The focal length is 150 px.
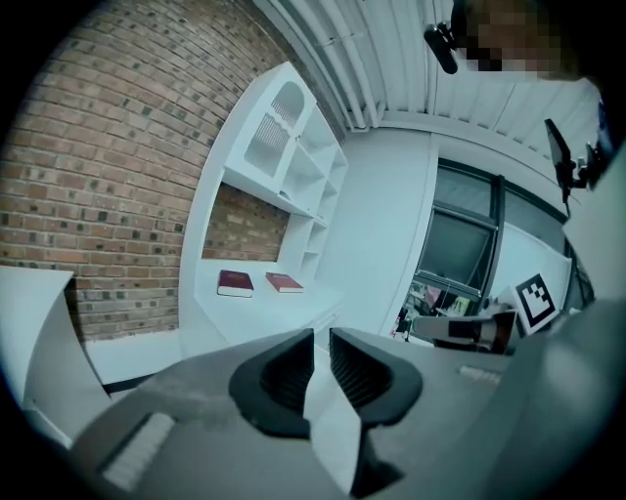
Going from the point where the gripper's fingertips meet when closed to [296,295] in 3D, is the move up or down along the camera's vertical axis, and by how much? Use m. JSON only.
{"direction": "down", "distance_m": 0.197}

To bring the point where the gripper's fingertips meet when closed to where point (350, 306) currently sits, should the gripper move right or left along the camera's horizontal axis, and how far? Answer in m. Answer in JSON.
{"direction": "right", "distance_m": 0.327}

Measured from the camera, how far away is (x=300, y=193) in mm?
1092

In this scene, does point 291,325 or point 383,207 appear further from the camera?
point 383,207

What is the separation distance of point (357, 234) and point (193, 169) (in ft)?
4.53

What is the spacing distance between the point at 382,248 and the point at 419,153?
3.715 feet

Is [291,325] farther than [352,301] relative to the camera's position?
No

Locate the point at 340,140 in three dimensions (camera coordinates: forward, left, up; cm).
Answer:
(155.2, -28.5, 140.2)

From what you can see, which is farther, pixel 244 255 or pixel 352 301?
pixel 352 301

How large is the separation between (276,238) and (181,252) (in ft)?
2.34

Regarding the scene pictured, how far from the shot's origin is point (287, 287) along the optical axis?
0.83 meters

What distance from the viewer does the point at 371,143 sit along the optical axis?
56.73 inches

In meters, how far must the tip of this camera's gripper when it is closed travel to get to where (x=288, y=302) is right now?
0.67

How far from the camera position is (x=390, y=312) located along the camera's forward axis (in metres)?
1.28

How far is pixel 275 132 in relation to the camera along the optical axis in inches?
21.54

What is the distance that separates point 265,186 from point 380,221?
114.6cm

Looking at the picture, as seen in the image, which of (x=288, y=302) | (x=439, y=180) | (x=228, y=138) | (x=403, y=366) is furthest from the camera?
(x=439, y=180)

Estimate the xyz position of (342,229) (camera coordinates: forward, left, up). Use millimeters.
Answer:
(1516, -262, 243)

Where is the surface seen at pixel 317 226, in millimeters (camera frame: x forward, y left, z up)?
(1321, 3, 246)

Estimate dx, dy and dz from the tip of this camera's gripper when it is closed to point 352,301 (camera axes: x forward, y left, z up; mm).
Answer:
(1324, -344, -435)

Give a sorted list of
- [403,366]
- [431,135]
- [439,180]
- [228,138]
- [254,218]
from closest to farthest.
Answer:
[403,366] → [228,138] → [254,218] → [431,135] → [439,180]

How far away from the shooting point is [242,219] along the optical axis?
0.88 meters

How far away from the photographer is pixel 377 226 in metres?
1.38

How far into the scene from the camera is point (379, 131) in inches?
55.50

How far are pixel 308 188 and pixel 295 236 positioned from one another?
1.246ft

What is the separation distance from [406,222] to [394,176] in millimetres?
507

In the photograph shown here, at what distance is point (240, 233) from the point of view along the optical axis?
900mm
